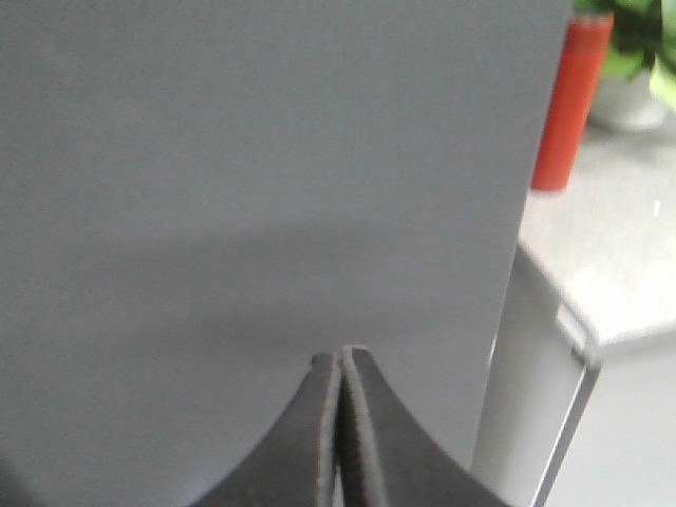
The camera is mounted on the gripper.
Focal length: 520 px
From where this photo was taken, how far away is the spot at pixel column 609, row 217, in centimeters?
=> Looks like 63.4 cm.
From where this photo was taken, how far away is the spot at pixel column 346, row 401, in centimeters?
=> Looks like 9.4 cm.
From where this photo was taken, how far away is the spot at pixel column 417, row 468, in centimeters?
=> Looks like 7.0 cm.
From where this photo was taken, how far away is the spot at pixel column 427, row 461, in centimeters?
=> Looks like 7.2 cm.
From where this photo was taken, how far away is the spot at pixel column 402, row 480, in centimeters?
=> Looks like 6.7 cm.
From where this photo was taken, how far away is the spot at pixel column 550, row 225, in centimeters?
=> Looks like 62.5 cm.
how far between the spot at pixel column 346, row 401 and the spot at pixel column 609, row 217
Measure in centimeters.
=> Somewhere around 63.4 cm.
